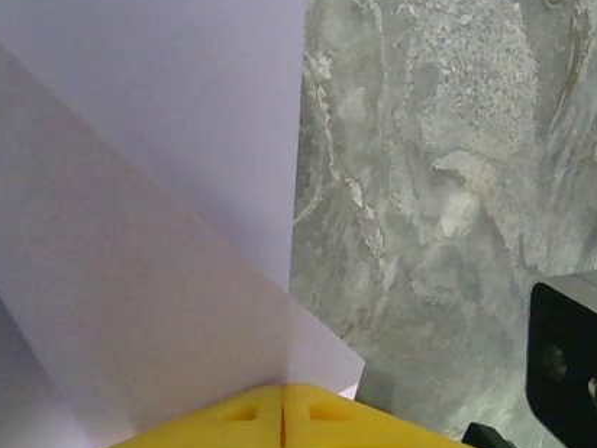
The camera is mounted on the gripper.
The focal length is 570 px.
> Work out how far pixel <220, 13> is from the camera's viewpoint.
3.6 inches
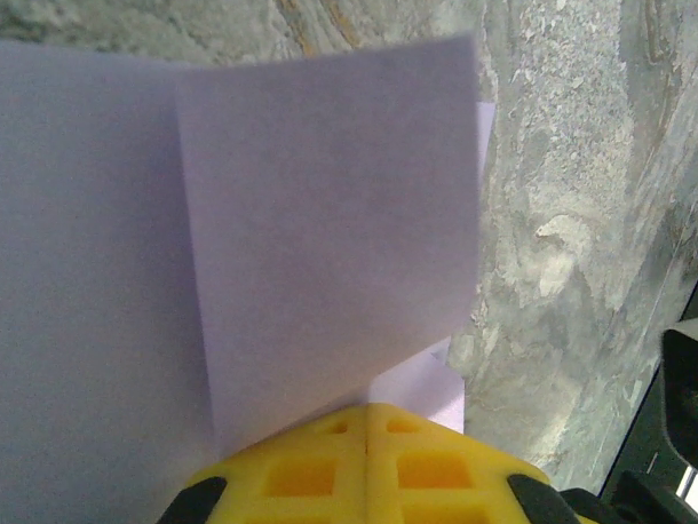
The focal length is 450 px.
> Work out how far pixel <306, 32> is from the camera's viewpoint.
2.3 inches
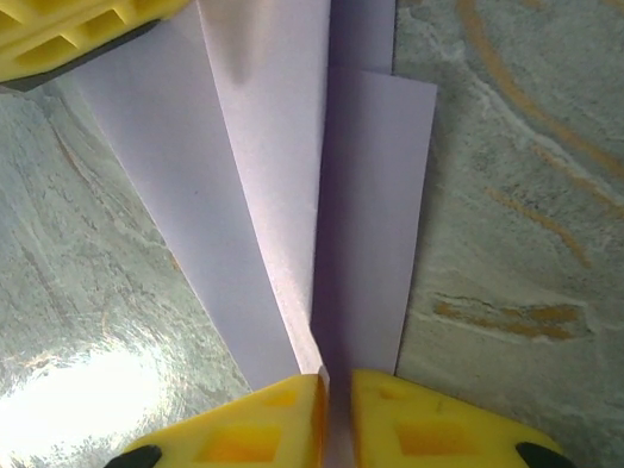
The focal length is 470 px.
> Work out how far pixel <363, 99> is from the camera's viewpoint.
3.1 inches
